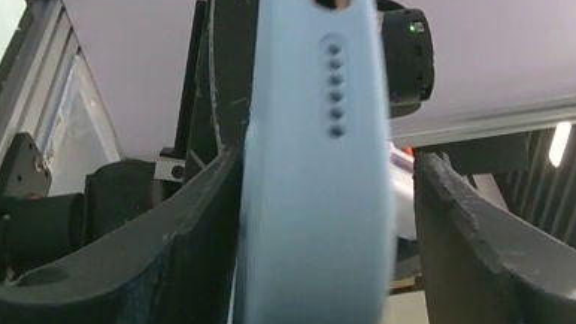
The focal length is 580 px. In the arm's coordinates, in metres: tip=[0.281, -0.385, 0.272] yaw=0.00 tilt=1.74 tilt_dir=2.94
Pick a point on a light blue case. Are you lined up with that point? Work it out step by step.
Light blue case: pixel (315, 262)
Where the gripper would land if it went straight down: left of the image
Gap right in the image ≈ 0.037 m
Gap up in the image ≈ -0.061 m
Image right, in the arm's axes = (cos(yaw), sin(yaw)) = (cos(0.00), sin(0.00)) = (1.000, 0.000)
Image up, in the arm's axes = (-sin(yaw), cos(yaw)) = (0.000, 1.000)
Move = gap right × image right + gap up × image up = 0.037 × (1.000, 0.000) + (-0.061) × (0.000, 1.000) = (0.037, -0.061) m
New position = tip + move = (0.281, -0.385) + (0.037, -0.061) = (0.318, -0.446) m
Length of the move = √(0.037² + (-0.061)²) = 0.071 m
Lined up (within 0.02 m)? 0.071 ≥ 0.02, so no
